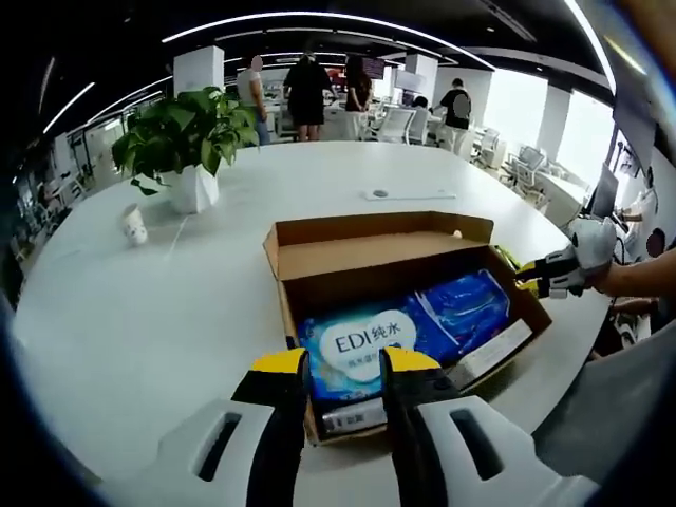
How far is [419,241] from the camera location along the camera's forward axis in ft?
1.089

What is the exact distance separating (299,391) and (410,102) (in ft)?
13.798

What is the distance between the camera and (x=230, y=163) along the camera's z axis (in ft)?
1.426

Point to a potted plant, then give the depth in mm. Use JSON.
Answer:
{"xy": [185, 137], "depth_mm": 315}

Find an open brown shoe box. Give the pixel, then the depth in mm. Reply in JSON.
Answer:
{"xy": [287, 306], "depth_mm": 195}

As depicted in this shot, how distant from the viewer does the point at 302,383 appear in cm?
7.9

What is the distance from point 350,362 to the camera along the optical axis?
0.207 metres

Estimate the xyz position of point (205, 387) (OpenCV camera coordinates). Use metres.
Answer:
(-0.166, 0.161, 0.188)

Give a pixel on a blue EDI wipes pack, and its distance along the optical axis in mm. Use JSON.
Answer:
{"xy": [364, 343], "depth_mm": 224}

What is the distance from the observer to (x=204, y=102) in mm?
278

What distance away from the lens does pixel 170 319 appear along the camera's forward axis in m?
0.245

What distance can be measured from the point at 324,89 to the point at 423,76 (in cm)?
204.7

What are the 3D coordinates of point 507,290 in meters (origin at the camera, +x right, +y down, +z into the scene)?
(0.224, 0.055, 0.245)

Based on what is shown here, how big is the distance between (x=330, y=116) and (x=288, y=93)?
0.660 metres

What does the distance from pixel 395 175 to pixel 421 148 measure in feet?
1.724

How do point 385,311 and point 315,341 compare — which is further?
point 385,311

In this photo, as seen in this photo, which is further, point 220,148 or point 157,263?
point 220,148

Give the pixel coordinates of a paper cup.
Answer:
[133, 224]

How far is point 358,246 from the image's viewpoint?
322mm

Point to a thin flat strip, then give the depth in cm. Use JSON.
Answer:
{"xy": [407, 194], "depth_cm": 57.4}

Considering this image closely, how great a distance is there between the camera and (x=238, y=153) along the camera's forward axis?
0.824 metres

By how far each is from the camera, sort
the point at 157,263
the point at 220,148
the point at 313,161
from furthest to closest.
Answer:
the point at 313,161
the point at 220,148
the point at 157,263
